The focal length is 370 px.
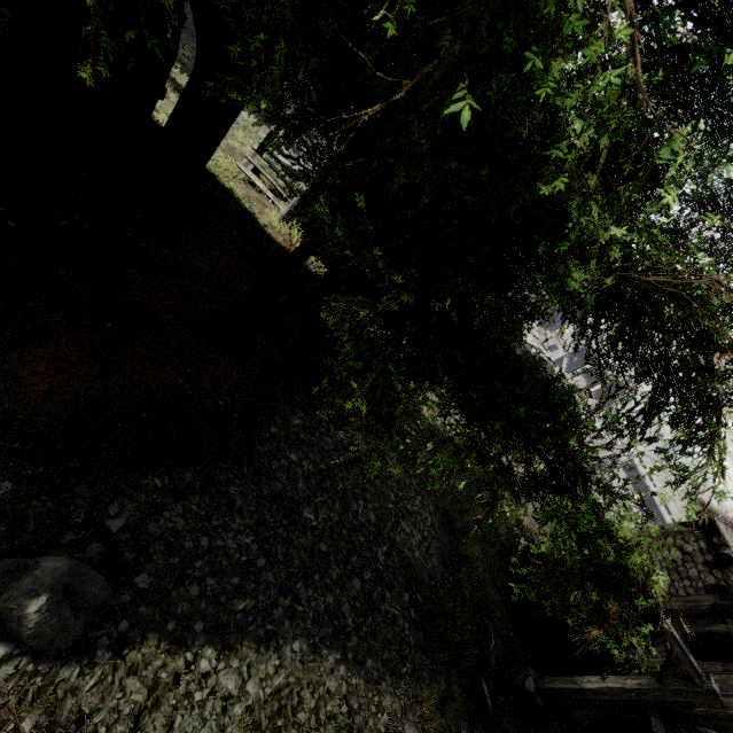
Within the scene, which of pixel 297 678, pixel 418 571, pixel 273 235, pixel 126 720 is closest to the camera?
pixel 126 720

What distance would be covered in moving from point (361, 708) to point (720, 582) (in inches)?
389

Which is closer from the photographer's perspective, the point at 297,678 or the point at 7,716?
the point at 7,716

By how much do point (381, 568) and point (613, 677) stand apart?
5608 mm

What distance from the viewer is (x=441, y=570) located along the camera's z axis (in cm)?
993

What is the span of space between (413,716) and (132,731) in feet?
16.7

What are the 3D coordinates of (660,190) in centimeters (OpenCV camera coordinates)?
(112, -67, 141)

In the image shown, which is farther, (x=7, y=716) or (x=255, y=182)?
(x=255, y=182)

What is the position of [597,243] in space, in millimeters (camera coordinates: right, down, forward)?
(1544, -819, 2464)

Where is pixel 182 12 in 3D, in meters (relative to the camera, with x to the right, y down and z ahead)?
(-4.75, -9.15, 9.48)

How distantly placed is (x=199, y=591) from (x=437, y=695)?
219 inches

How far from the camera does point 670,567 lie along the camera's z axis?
34.9 feet

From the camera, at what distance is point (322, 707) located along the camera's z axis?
585 centimetres

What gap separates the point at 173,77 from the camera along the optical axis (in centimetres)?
1436

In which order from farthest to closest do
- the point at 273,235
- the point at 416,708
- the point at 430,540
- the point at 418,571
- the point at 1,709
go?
1. the point at 273,235
2. the point at 430,540
3. the point at 418,571
4. the point at 416,708
5. the point at 1,709

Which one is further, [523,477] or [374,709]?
[374,709]

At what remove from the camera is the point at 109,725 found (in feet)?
13.6

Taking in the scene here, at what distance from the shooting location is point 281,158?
14.7 m

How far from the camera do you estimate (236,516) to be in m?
6.53

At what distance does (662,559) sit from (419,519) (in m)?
7.46

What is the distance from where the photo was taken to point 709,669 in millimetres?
8290

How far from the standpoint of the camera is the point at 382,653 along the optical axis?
7.19 m

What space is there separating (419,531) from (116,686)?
24.1ft
